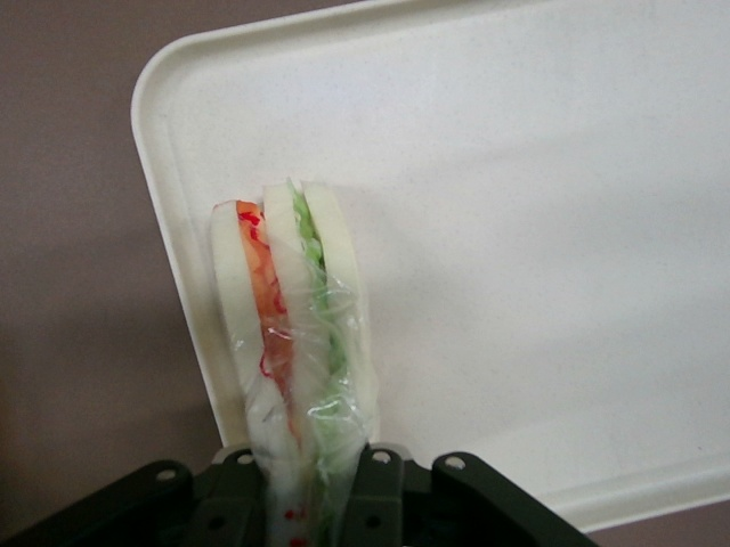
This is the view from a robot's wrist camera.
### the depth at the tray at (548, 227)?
around 8.3 inches

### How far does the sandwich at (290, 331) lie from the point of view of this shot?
around 5.5 inches

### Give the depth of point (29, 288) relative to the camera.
around 8.0 inches

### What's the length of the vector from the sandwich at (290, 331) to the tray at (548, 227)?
around 5.5 inches

